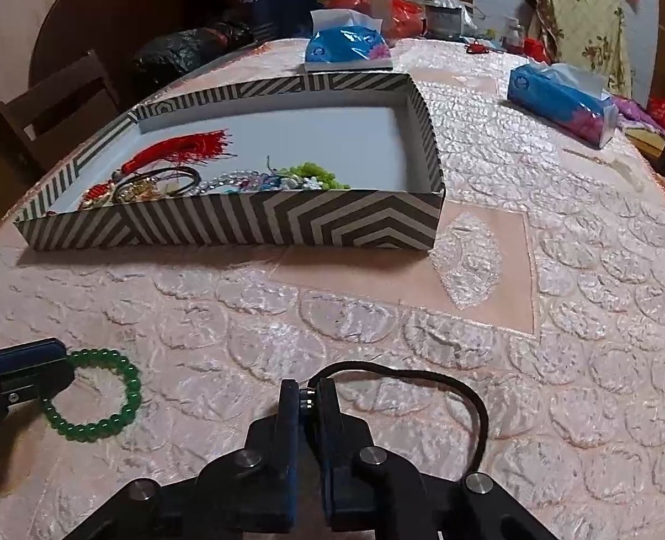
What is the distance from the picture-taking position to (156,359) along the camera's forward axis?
14.1 cm

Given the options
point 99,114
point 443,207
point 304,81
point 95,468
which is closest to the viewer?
point 95,468

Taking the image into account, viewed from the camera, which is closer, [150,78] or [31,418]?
[31,418]

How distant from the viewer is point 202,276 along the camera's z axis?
175mm

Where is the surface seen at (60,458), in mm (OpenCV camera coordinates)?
(-126, 86, 102)

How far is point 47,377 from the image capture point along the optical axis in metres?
0.122

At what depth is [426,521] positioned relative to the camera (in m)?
0.051

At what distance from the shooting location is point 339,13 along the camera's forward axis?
42.4 cm

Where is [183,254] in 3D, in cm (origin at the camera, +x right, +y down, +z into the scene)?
(-8.9, -1.1, 19.0)

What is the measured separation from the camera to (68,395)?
0.126m

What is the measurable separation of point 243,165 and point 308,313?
15.7 cm

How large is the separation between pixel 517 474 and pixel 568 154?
29.8 cm

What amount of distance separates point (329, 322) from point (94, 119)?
0.987m

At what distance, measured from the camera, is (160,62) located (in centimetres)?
70.6

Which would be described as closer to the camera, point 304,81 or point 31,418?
point 31,418

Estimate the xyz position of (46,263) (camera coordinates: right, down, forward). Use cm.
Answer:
(-23.1, -1.2, 20.6)

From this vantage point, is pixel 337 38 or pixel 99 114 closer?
pixel 337 38

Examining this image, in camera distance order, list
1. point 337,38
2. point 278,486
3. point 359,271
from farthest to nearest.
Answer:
point 337,38 → point 359,271 → point 278,486

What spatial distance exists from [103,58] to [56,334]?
3.405ft

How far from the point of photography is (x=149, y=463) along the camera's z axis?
0.106 meters

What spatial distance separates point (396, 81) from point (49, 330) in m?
0.363

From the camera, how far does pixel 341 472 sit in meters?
0.069

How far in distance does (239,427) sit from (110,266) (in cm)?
14.9
